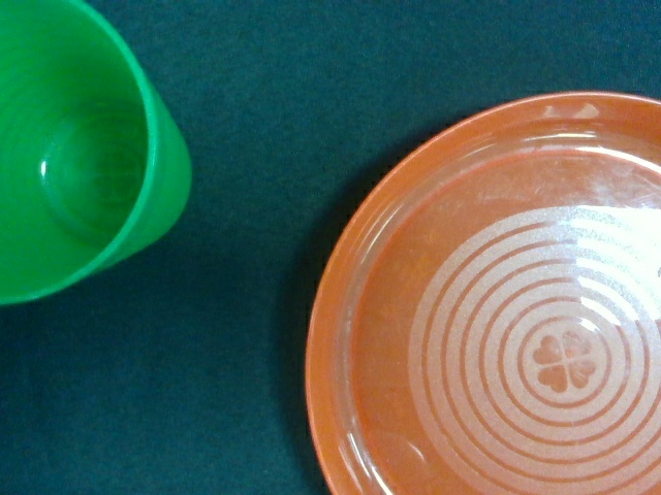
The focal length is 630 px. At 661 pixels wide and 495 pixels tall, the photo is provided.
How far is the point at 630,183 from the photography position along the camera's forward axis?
0.23m

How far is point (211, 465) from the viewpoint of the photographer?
0.23 metres

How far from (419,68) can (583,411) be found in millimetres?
138

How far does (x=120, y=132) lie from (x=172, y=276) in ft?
0.18

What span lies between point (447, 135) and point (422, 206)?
0.094ft

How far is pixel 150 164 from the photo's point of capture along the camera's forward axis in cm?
14.6

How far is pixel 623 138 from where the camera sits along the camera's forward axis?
0.22m

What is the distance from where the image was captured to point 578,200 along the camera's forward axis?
0.747ft

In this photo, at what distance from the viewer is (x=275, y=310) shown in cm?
23.0

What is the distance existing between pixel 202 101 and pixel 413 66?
78 mm

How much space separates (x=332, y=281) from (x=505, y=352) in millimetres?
70

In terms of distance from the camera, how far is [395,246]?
227 millimetres

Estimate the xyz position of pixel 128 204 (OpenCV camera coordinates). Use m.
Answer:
(-0.073, -0.016, 0.227)

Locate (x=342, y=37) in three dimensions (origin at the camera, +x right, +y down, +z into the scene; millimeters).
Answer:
(4, -77, 229)

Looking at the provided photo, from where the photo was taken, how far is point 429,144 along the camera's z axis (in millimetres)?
208

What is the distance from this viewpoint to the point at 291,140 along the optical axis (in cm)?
22.9

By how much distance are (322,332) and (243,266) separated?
39 mm

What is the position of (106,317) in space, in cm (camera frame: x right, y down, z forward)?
(-8.2, 2.5, 22.9)
